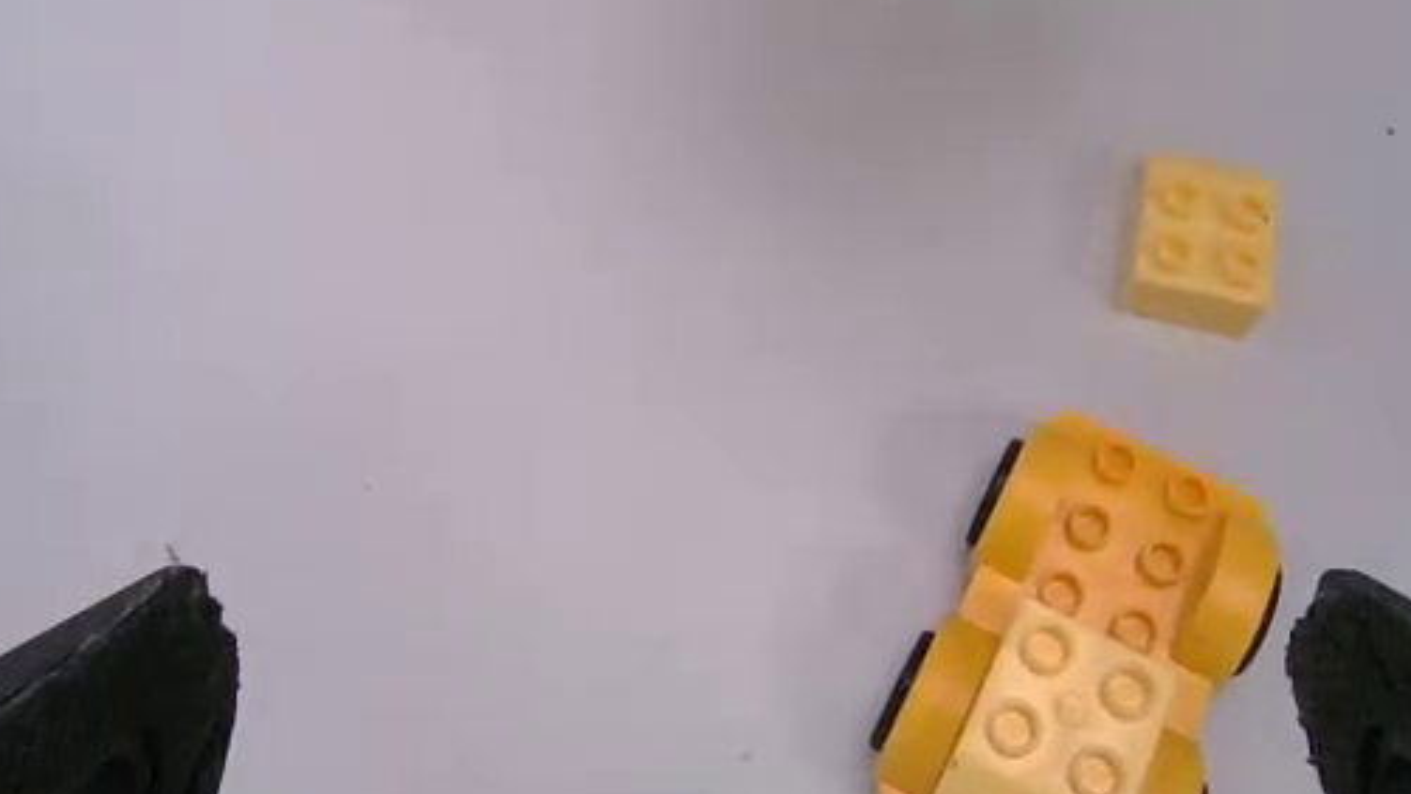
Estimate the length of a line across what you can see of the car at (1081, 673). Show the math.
Physical size ≈ 5.3 cm
Endpoints: (953, 612), (1204, 732)
Size in pixels = sqrt((1204 - 953)^2 + (732 - 612)^2) = 278 px
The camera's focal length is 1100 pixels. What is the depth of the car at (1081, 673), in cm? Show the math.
Depth = focal length * physical size / size in pixels = 1100 * 5.3 / 278 = 21.0 cm
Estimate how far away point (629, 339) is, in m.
0.287
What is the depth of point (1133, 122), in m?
0.311
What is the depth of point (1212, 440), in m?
0.264
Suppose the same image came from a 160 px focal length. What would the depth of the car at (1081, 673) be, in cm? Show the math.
Depth = focal length * physical size / size in pixels = 160 * 5.3 / 278 = 3.1 cm
